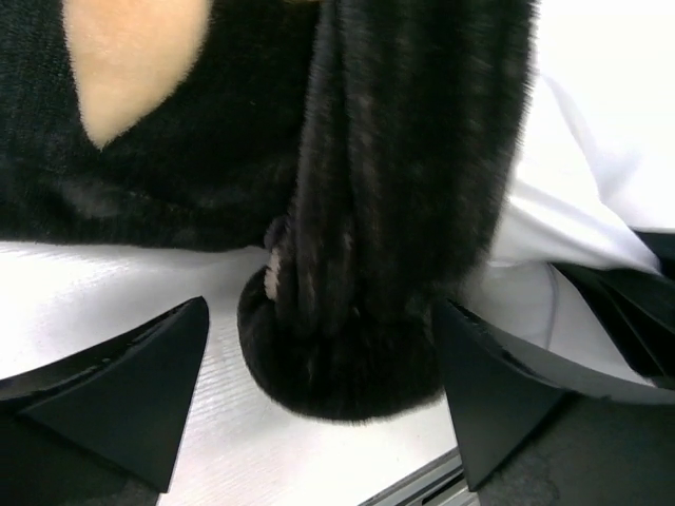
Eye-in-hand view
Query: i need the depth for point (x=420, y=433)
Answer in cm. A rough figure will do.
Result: It's 35 cm away.
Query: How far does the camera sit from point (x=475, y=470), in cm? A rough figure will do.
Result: That's 11 cm.
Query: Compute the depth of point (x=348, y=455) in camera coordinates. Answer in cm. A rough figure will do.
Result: About 32 cm.
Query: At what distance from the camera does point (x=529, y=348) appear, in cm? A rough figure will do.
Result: Roughly 10 cm from the viewpoint.
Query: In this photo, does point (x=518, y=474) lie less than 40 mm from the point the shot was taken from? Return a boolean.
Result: false
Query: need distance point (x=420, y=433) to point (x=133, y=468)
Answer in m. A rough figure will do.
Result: Approximately 0.30 m.
